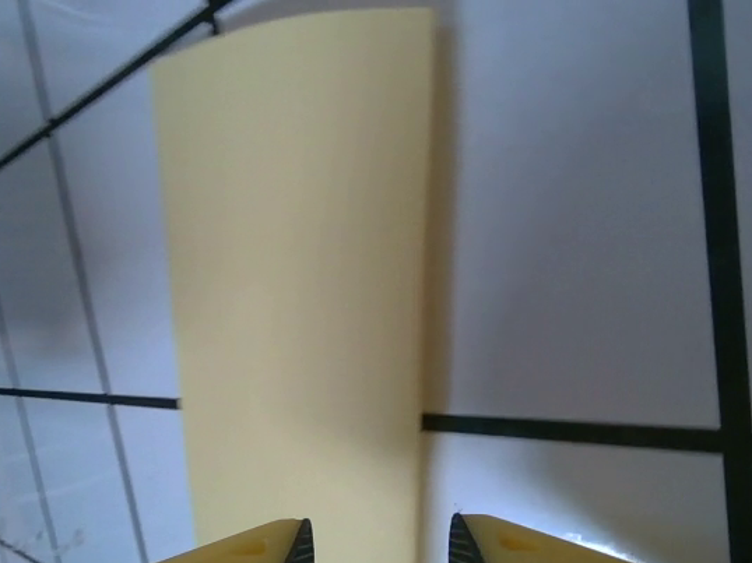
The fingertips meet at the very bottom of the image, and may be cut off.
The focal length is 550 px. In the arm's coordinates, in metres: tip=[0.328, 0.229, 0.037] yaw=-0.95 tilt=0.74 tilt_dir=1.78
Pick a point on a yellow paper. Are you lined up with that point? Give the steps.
Yellow paper: at (294, 119)
Going straight down, the gripper lands at: (462, 490)
Offset right in the picture ≈ -0.041 m
Offset up in the picture ≈ 0.077 m
Picture right, in the arm's axes = (cos(yaw), sin(yaw)) = (cos(-0.95), sin(-0.95)) = (0.582, -0.813)
Picture up, in the arm's axes = (-sin(yaw), cos(yaw)) = (0.813, 0.582)
Move = offset right * picture right + offset up * picture up = -0.041 * (0.582, -0.813) + 0.077 * (0.813, 0.582) = (0.039, 0.078) m
New position = tip + move = (0.328, 0.229) + (0.039, 0.078) = (0.367, 0.307) m
Distance to move = sqrt(0.039^2 + 0.078^2) = 0.087 m
Lined up (within 0.02 m)? 0.087 >= 0.02, so no
